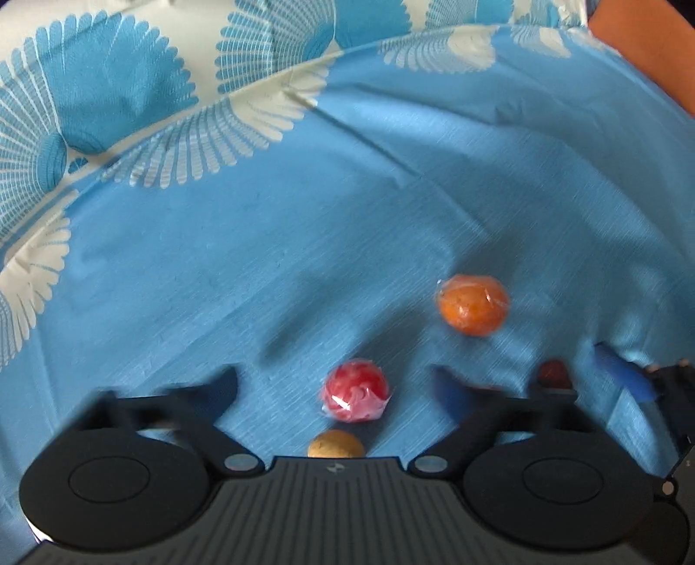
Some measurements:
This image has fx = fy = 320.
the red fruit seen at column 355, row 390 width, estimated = 3.1 centimetres.
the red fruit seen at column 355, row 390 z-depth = 13.7 centimetres.
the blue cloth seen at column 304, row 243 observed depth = 19.8 centimetres.
